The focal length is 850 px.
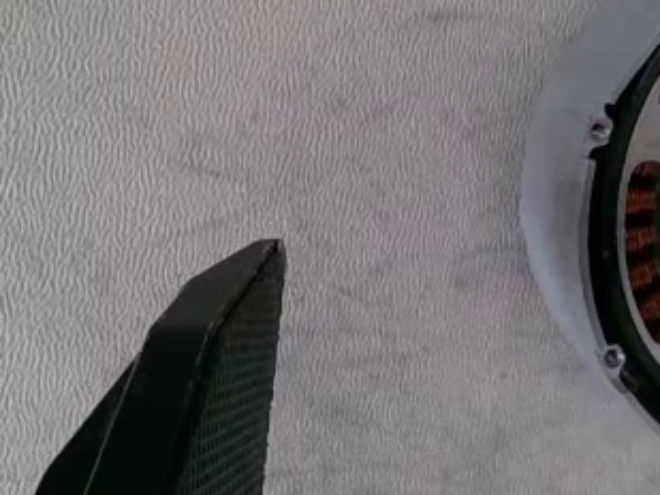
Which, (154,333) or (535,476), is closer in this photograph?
(154,333)

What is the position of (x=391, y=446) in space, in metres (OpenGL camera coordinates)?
(0.012, -0.038, -0.165)

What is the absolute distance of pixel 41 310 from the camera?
5.73 inches

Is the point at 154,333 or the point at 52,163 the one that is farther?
the point at 52,163

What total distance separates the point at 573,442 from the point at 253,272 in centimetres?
10.1

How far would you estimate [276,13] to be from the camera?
139 mm

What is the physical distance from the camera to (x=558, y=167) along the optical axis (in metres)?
0.14

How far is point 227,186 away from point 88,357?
0.120ft

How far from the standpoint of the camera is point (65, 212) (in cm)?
14.2

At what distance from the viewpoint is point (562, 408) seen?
169mm

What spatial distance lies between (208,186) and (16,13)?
4.0 cm

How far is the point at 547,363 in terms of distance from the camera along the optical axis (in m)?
0.17

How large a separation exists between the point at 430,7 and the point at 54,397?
0.300 ft

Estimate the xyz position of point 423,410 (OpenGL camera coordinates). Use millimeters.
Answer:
(18, -31, -164)

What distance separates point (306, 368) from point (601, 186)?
0.203 ft

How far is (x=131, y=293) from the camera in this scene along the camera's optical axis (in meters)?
0.15

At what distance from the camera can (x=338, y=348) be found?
6.19 inches

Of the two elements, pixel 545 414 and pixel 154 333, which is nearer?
pixel 154 333

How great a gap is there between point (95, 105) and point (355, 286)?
5.4cm

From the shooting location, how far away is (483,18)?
0.14m

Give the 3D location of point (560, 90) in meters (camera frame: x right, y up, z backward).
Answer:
(0.041, 0.027, -0.144)
